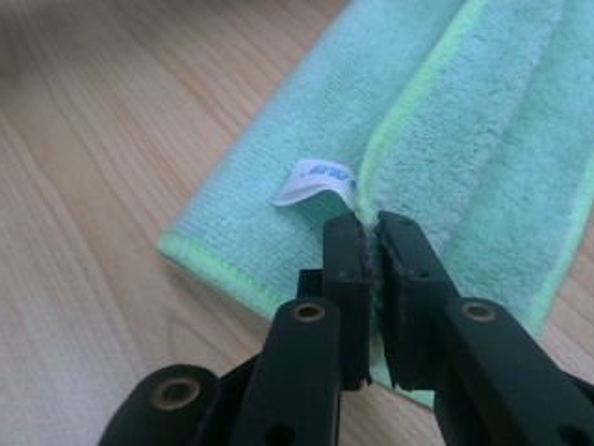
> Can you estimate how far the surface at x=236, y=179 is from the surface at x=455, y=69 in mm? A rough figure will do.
The straight-line distance between the surface at x=455, y=69 and the surface at x=236, y=179 is 94 mm.
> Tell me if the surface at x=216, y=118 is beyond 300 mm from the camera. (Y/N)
N
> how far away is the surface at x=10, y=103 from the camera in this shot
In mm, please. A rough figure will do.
Relative to the camera, the surface at x=10, y=103 sits at a depth of 189 mm.
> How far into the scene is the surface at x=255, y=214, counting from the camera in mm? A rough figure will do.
Seen from the camera, the surface at x=255, y=214 lies at a depth of 133 mm.
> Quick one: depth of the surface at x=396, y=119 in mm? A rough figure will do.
The distance between the lens and the surface at x=396, y=119 is 139 mm.
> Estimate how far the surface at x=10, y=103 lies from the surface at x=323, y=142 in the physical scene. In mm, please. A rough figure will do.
The surface at x=323, y=142 and the surface at x=10, y=103 sit about 143 mm from each other.
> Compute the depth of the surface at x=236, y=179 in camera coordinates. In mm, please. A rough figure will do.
The surface at x=236, y=179 sits 144 mm from the camera.
